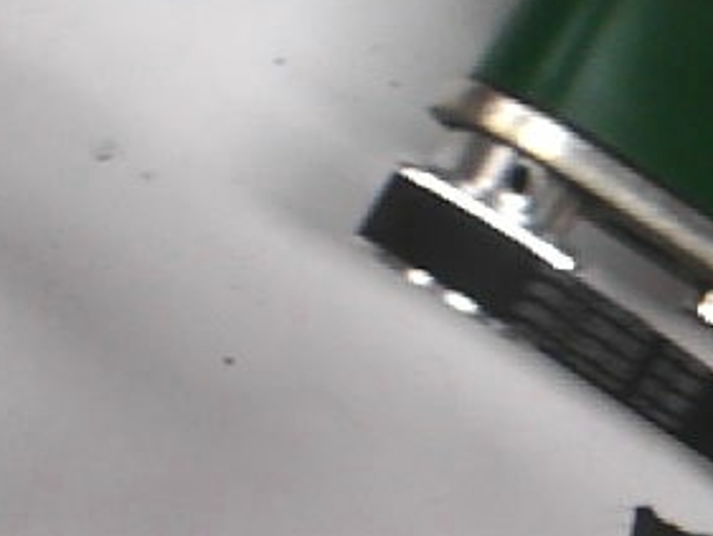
Input: Ranking the surface at column 150, row 156 and the surface at column 635, row 90 by distance from the camera, which comes out farther?
Output: the surface at column 150, row 156
Input: quick q: the surface at column 468, row 369 under 44 cm from the cam? (Y/N)
Output: Y
Input: How far apart are the surface at column 262, row 288 and the surface at column 635, row 90 in real space, point to point in cm?
Output: around 8.6 cm
Input: Estimate the camera's range to the surface at column 595, row 478. Measure in cm.
Output: around 23.9 cm
Input: Between the surface at column 595, row 478 and the surface at column 150, row 156, how far is it in cm?
Output: around 10.3 cm
